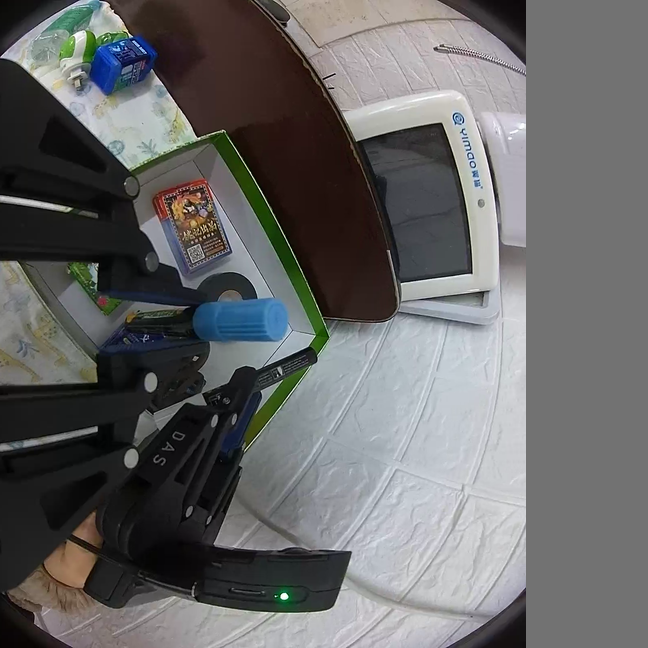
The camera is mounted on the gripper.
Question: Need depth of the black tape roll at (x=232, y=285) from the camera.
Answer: 270 mm.

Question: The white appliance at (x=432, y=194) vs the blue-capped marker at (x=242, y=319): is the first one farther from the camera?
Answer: Yes.

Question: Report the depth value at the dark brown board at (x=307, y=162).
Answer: 175 mm.

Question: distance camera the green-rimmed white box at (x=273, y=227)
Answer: 242 mm.

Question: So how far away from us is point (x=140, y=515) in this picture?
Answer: 63 mm.

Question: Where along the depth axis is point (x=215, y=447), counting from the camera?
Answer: 117 mm.

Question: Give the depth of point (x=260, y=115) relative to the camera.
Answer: 159 mm.

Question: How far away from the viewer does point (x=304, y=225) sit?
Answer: 230 mm.

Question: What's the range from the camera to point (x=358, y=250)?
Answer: 212 mm.

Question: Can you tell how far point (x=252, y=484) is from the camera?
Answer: 216 mm.

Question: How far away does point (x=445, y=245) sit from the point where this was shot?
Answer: 193 mm.

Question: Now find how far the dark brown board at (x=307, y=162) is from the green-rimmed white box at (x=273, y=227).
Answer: 81 mm.

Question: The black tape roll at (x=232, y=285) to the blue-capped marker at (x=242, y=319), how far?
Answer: 183 mm.

